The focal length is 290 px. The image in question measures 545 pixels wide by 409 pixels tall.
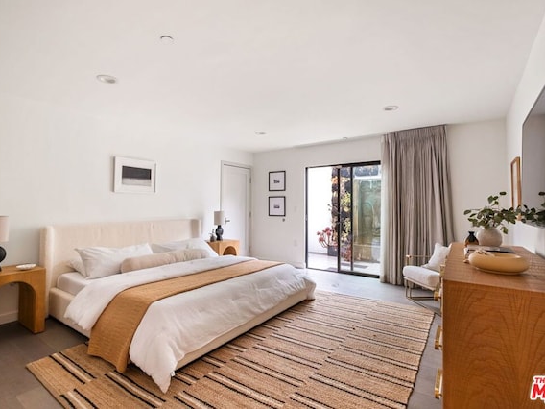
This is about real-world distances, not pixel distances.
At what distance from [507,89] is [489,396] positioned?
132 inches

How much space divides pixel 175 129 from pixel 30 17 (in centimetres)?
283

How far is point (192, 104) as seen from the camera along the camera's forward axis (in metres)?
3.55

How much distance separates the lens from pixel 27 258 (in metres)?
3.33

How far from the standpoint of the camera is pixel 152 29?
6.70ft

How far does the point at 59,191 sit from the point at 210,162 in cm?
261

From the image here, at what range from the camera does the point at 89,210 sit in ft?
12.7

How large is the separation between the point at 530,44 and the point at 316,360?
3.08 m

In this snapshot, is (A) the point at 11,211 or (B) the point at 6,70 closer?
(B) the point at 6,70

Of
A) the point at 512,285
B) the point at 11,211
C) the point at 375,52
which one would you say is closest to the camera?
the point at 512,285

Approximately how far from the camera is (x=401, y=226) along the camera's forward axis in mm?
4860

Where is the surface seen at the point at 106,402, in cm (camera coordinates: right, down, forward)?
(-111, 132, 190)

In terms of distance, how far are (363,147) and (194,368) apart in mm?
4541

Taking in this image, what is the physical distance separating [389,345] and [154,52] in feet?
11.0

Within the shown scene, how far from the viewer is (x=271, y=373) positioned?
7.42ft

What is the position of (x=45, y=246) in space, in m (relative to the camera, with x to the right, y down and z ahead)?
(-2.64, 0.49, 3.29)

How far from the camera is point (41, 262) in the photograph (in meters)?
3.33

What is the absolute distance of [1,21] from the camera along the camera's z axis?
193 cm

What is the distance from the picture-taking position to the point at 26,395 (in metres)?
1.98

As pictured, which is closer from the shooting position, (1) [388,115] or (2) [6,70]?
(2) [6,70]

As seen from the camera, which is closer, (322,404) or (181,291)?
(322,404)

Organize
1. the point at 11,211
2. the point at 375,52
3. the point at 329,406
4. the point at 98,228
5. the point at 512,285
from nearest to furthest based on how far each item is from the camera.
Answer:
the point at 512,285 < the point at 329,406 < the point at 375,52 < the point at 11,211 < the point at 98,228

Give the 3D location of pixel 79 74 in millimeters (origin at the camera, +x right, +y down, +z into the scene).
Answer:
(-1853, -1245, 2711)
